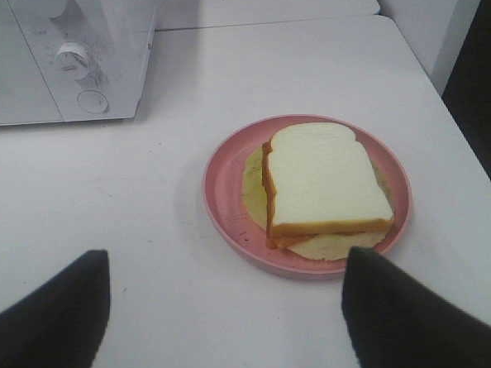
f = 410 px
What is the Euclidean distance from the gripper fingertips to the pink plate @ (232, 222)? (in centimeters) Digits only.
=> 30.4
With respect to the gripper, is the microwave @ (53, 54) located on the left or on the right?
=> left
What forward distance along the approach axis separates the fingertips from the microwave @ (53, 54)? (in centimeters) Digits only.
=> 38.1
